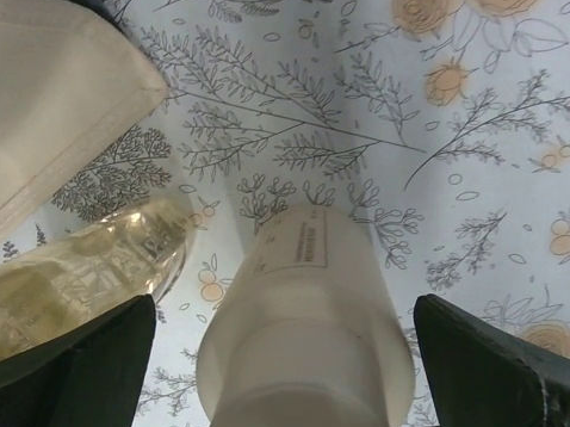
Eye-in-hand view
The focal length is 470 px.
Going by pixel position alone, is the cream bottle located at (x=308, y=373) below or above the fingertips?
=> below
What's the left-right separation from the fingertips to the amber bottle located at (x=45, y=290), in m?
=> left by 0.069 m
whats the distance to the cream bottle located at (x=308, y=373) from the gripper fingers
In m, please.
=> about 0.044 m
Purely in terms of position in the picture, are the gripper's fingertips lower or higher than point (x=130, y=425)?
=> higher
